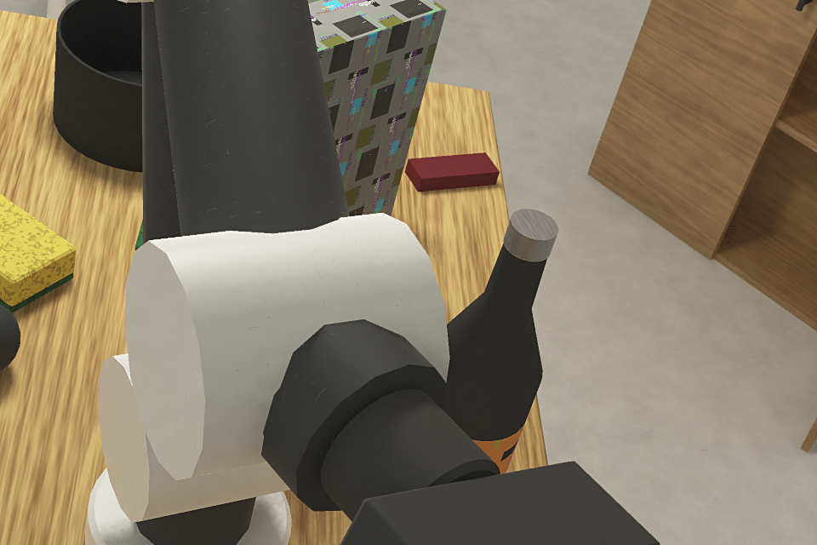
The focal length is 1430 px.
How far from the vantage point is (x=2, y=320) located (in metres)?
1.053

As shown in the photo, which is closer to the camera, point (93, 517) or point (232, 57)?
point (232, 57)

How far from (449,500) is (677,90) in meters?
2.084

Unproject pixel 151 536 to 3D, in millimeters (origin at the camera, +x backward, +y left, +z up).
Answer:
(-948, 170, -175)

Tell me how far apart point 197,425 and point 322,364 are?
0.190 feet

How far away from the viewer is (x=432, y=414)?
592 millimetres

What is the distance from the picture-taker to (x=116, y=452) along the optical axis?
91.7 cm

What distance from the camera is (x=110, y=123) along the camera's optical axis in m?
1.276

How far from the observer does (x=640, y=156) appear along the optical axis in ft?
8.687

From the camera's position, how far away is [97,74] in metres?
1.249

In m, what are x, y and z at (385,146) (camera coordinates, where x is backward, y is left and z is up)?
(-1.168, 0.018, 0.103)

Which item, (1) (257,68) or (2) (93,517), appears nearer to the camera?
(1) (257,68)

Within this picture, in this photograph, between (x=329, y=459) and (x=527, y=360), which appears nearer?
(x=329, y=459)

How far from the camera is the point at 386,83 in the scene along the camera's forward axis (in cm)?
111.3

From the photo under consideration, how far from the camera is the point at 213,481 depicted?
882 mm

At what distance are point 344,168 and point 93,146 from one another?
28.5 centimetres

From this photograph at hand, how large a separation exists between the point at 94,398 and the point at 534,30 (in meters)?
2.215

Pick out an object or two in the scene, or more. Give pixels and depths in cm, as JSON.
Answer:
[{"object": "block", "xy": [451, 172], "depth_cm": 139.1}]
